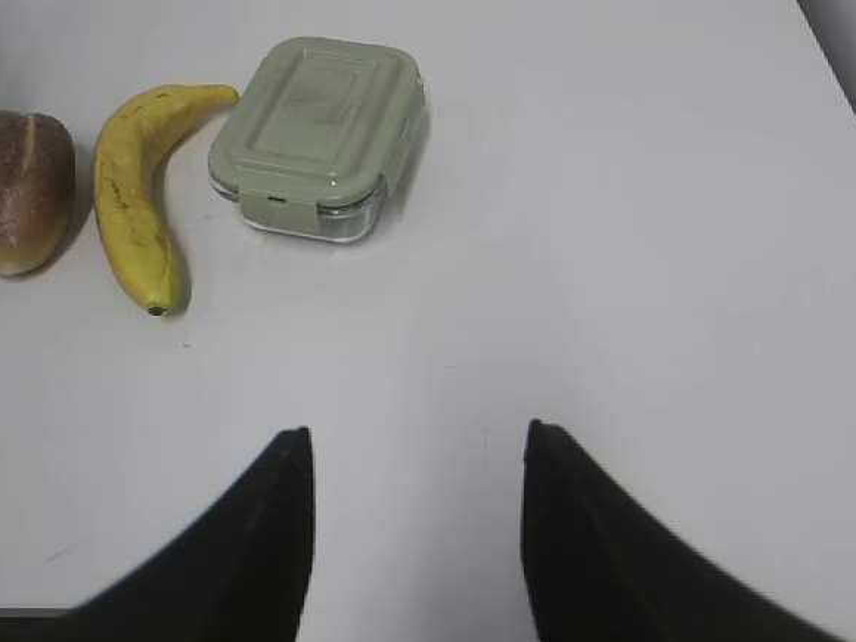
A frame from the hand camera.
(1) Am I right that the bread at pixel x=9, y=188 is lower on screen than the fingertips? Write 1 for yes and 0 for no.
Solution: 0.
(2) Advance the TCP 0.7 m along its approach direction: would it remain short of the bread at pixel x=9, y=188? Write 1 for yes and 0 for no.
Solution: 0
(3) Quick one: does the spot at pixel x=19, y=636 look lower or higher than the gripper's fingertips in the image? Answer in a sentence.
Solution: The spot at pixel x=19, y=636 is lower in the image.
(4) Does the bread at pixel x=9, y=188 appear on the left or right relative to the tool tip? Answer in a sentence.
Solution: The side of the gripper that the bread at pixel x=9, y=188 is on is the left.
